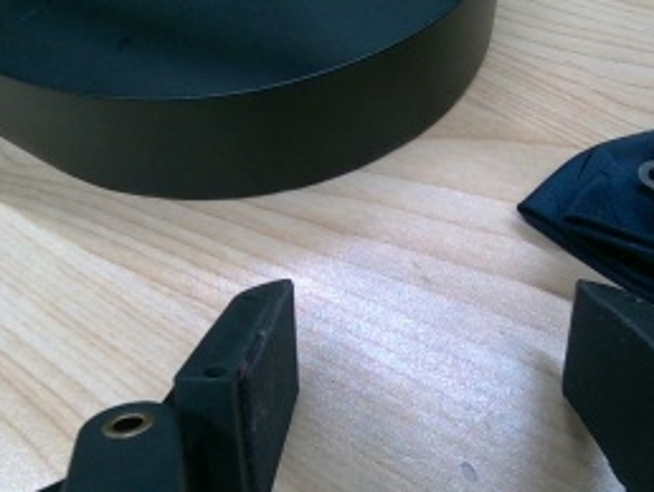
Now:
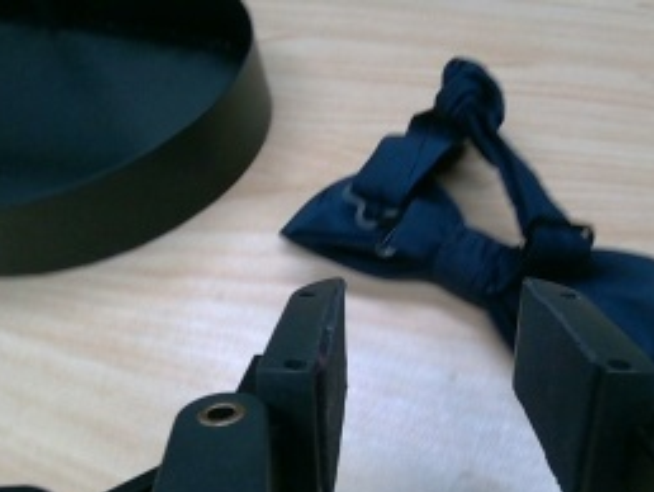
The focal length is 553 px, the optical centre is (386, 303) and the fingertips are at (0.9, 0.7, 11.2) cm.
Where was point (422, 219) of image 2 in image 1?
out of view
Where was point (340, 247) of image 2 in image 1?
[623, 251]
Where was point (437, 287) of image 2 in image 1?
out of view
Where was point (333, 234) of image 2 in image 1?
[625, 234]
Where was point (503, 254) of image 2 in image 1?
out of view
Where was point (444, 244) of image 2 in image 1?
out of view
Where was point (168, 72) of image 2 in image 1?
out of view
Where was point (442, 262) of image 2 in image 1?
out of view
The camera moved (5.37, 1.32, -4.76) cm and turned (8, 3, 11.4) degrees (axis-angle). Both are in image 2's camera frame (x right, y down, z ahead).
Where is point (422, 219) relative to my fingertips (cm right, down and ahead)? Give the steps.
Match in image 1: out of view, so can't triangulate
Depth ≈ 15.3 cm
Right of the camera = (x − centre x) × depth ÷ focal length = (422 − 386) × 15.3 ÷ 553 = 1.0 cm
Down from the camera = (y − centre y) × depth ÷ focal length = (219 − 303) × 15.3 ÷ 553 = -2.3 cm
From the fingertips = (right, down, depth) − fingertips = (1.0, -2.3, 15.3) − (0.9, 0.7, 11.2) = (0.1, -3.0, 4.1) cm
If I closed now, would that point be between the fingertips? no
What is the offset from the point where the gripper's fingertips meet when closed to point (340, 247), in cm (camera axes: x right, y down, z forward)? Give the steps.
Match in image 1: (623, 251)
Lens distortion: small
Without the rotation = (623, 251) rotated by (-8, -3, -11.4) degrees = (581, 286)
Parallax in x = 581 − 340 = 241 px
Pixels from centre = 581 − 386 = 195 px
Depth = (focal length × move right − pixels from centre × move ahead) ÷ parallax = (553 × 5.37 − 195 × (-4.76)) ÷ 241 = (2969.61 − (-928.2)) ÷ 241 = 3897.81 ÷ 241 = 16.2 cm
Right of the camera = (x − centre x) × depth ÷ focal length = (340 − 386) × 16.2 ÷ 553 = -1.3 cm
Down from the camera = (y − centre y) × depth ÷ focal length = (247 − 303) × 16.2 ÷ 553 = -1.6 cm
From the fingertips = (right, down, depth) − fingertips = (-1.3, -1.6, 16.2) − (0.9, 0.7, 11.2) = (-2.2, -2.3, 5.0) cm
If I closed now, would that point be between the fingertips? no
